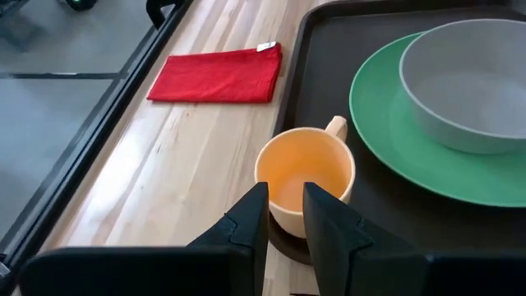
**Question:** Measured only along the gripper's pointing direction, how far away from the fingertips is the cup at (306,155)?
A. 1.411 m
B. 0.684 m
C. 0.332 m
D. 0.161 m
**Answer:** D. 0.161 m

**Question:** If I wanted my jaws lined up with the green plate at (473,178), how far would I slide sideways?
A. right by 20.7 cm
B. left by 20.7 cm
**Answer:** A. right by 20.7 cm

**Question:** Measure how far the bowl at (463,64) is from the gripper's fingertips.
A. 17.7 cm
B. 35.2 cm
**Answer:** B. 35.2 cm

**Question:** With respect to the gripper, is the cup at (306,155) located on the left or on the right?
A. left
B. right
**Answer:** B. right

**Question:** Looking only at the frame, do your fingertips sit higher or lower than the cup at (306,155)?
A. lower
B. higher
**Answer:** A. lower

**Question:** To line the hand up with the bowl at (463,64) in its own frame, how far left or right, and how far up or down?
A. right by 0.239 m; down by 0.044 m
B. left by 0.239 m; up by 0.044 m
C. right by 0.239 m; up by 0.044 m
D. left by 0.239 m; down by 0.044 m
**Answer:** C. right by 0.239 m; up by 0.044 m

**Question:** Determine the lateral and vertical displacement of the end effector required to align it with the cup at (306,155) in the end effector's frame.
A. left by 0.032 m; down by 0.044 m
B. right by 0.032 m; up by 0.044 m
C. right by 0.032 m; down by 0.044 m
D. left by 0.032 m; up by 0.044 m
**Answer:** C. right by 0.032 m; down by 0.044 m

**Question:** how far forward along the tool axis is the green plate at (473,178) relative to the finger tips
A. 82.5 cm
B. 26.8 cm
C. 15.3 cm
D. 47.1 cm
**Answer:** C. 15.3 cm

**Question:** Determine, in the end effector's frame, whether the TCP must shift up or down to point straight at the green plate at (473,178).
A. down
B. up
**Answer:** A. down

